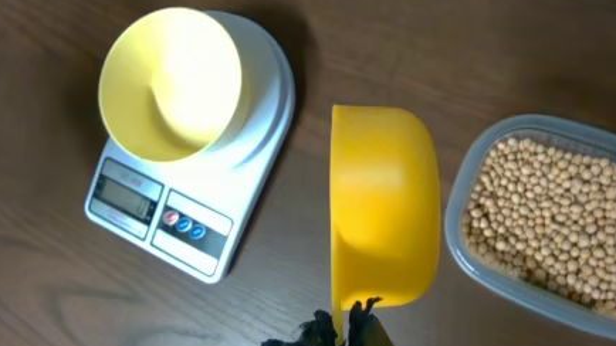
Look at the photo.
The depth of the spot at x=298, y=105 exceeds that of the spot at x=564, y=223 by 11.1 cm.
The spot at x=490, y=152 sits 30.9 cm from the camera.
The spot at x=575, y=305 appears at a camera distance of 27.8 cm.
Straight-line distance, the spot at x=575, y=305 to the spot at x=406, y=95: 20.3 cm.
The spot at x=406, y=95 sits 38.7 cm from the camera.
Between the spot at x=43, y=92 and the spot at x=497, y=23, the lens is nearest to the spot at x=497, y=23.
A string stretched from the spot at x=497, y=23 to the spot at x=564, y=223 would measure 17.5 cm.
